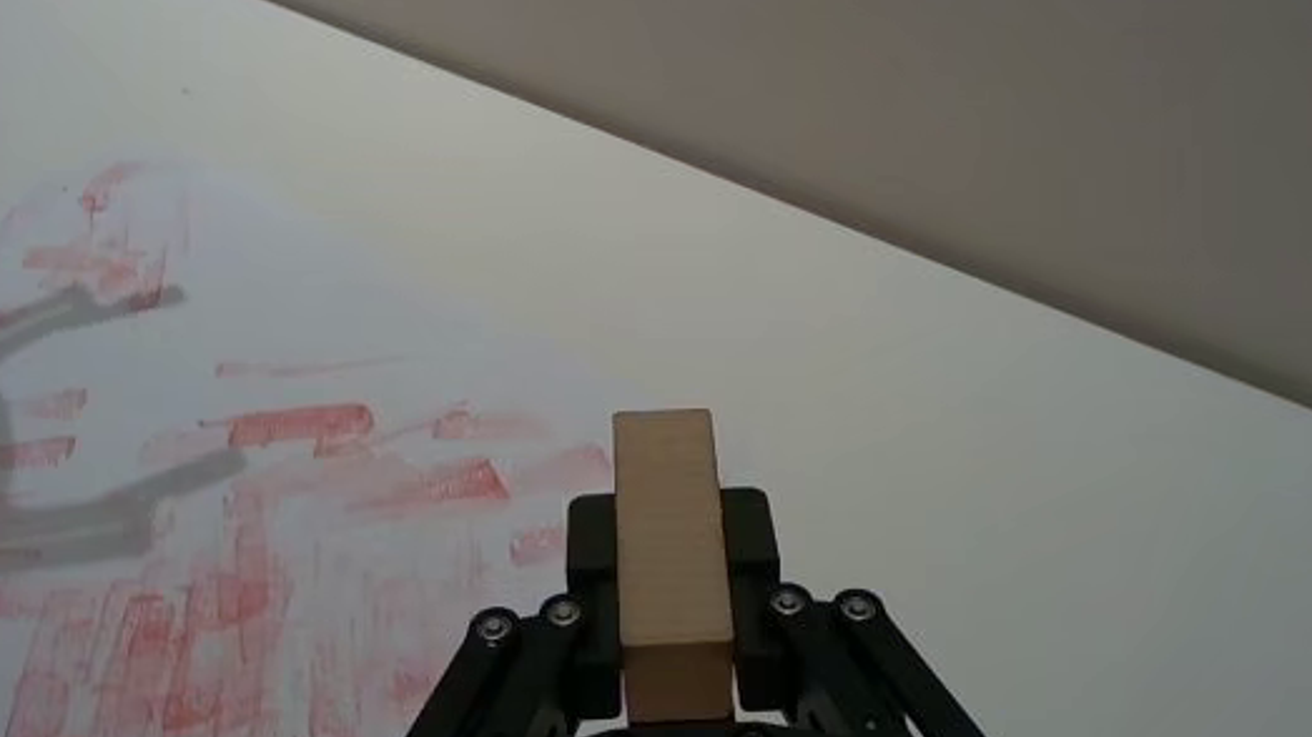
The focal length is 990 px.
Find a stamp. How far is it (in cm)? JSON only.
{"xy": [668, 555], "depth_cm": 14.9}
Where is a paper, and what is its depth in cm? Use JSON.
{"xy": [196, 497], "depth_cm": 27.7}
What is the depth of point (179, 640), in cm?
24.3
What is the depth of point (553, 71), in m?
0.453
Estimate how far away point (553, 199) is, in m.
0.397
